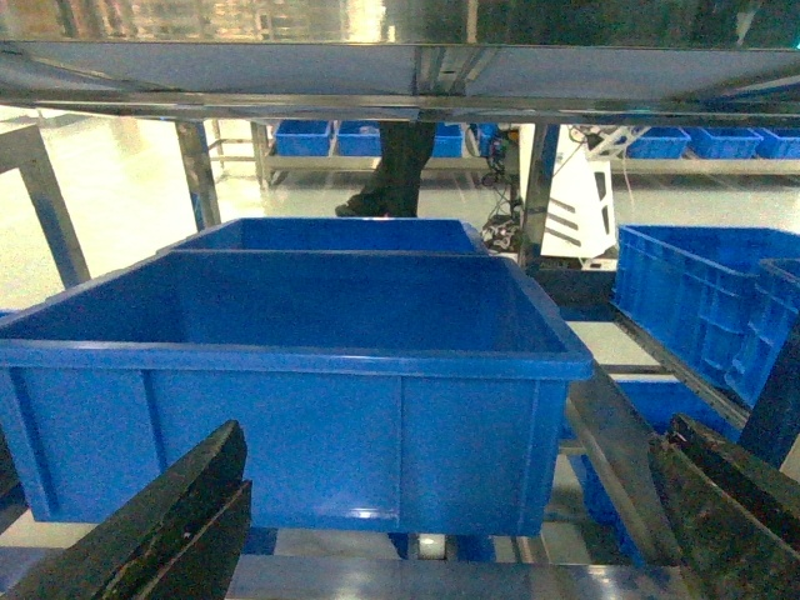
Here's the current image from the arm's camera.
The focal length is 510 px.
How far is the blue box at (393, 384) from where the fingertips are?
I'd put it at 27 centimeters.

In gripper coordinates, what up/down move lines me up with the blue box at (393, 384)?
It's 16 centimeters down.

